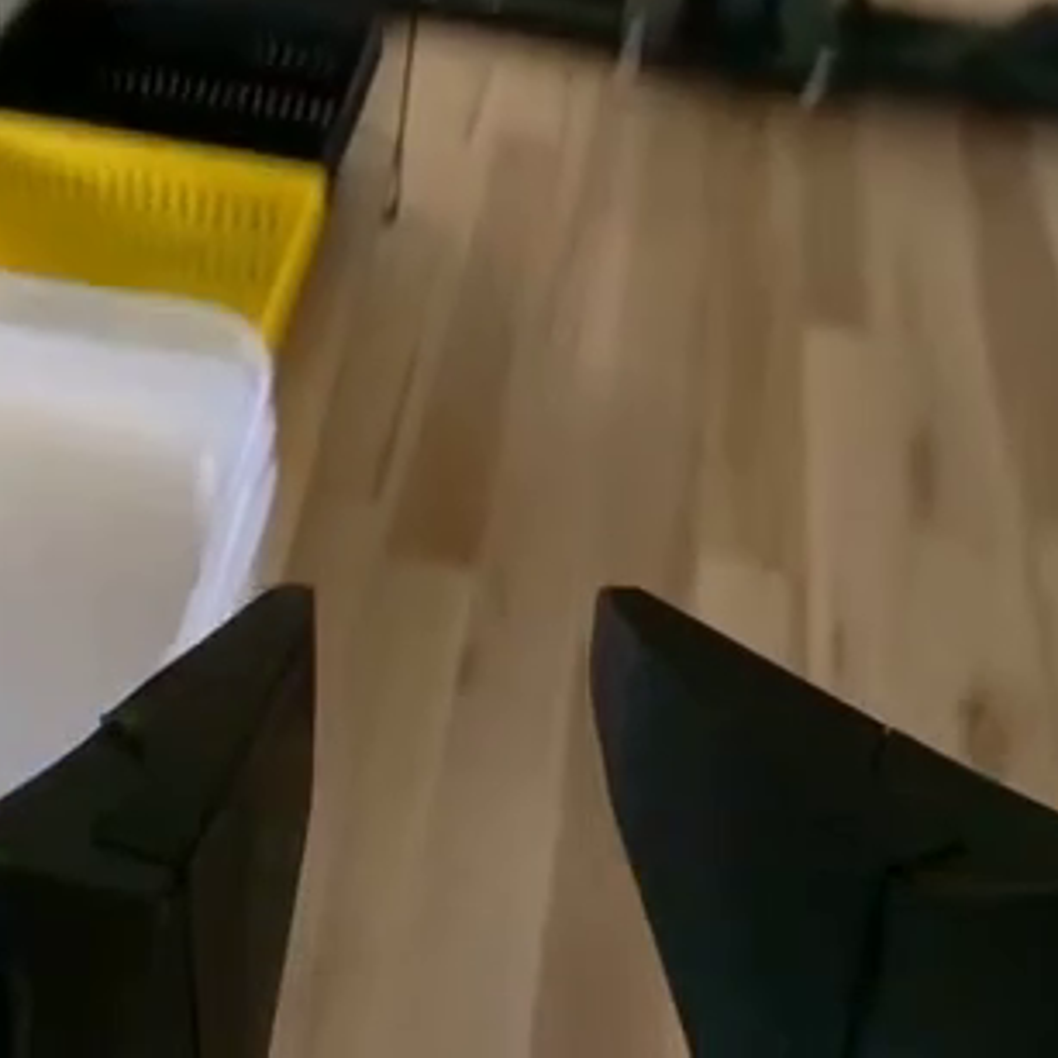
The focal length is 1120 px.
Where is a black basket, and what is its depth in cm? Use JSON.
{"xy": [215, 70], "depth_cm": 52.3}
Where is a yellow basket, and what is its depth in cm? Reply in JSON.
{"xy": [25, 194], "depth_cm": 44.9}
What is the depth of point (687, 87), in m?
0.651
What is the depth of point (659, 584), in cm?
44.7
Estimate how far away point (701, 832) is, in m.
0.081
